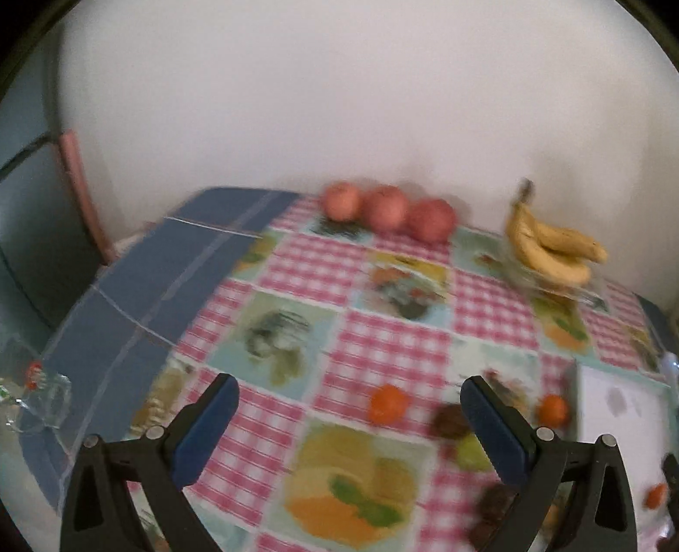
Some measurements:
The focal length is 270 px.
Question: Judge whether the spot at pixel (356, 416) lies more than 0.31 m away from the camera. (Y/N)
Answer: N

Question: Is the spot at pixel (392, 377) farther from the camera than the spot at pixel (197, 311), or is it the other way around?
Answer: The more distant is the spot at pixel (197, 311).

Question: What's the camera depth reading for the bench at (177, 287)?
Answer: Somewhere near 0.332 m.

